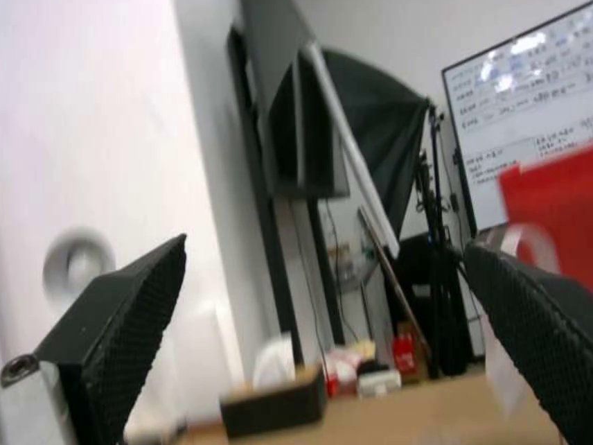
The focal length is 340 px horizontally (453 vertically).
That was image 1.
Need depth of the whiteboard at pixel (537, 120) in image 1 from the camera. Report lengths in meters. 2.20 metres
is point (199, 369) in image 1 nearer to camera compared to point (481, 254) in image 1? No
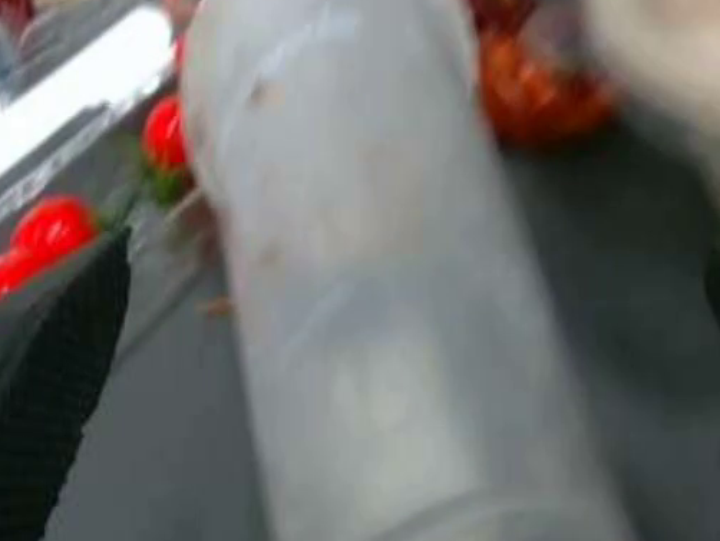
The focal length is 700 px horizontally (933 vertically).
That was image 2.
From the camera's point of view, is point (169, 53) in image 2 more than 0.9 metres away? No
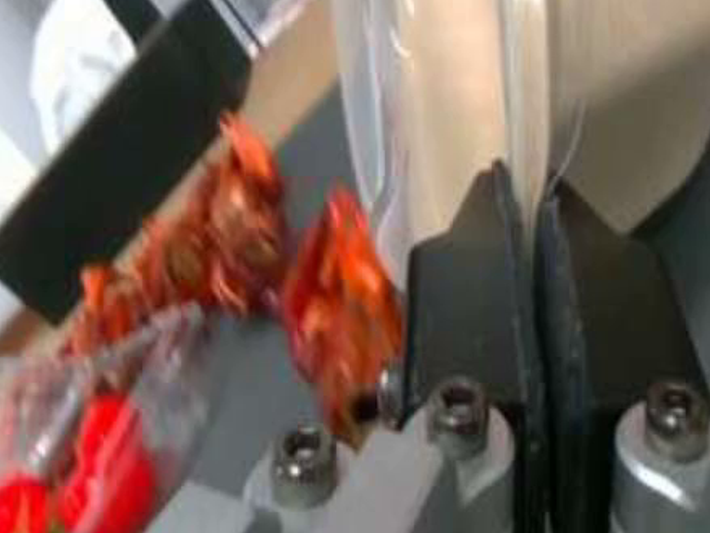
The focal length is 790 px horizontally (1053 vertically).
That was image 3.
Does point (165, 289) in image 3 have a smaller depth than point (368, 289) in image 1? Yes
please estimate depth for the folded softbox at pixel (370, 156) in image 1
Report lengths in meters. 1.27 metres
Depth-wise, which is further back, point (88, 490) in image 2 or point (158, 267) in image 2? Point (158, 267) in image 2
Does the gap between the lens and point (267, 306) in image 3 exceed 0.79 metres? No
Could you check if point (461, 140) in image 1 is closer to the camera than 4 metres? Yes
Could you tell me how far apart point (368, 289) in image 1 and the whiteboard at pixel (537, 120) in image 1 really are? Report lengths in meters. 1.39 metres
